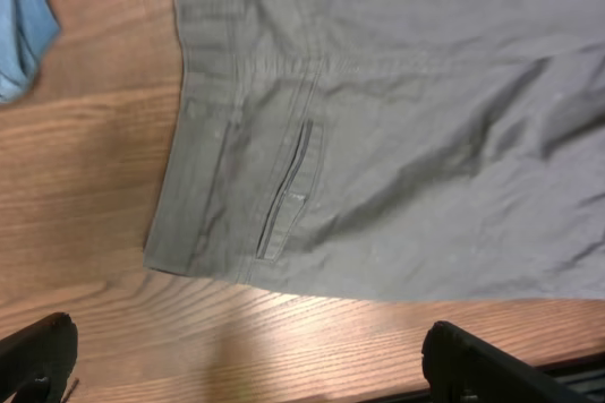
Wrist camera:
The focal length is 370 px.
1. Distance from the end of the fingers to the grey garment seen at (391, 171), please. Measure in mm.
274
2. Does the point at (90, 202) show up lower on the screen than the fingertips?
no
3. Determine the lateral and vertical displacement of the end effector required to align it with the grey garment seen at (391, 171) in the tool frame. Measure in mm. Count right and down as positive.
125, 46
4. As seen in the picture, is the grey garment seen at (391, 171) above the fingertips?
yes
